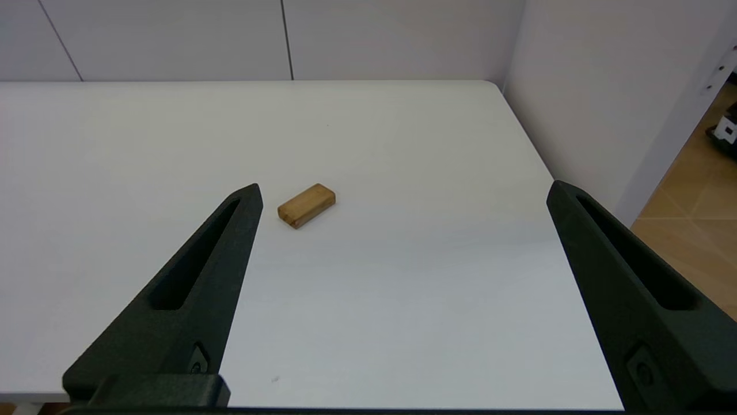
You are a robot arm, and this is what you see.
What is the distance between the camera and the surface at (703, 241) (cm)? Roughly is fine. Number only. 139
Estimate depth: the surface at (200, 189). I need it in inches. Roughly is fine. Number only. 17
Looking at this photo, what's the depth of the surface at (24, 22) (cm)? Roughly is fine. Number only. 62
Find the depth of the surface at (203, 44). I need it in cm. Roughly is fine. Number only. 64
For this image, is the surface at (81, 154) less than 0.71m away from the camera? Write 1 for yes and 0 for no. 1
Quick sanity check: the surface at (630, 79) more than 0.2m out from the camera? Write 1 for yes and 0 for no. 1
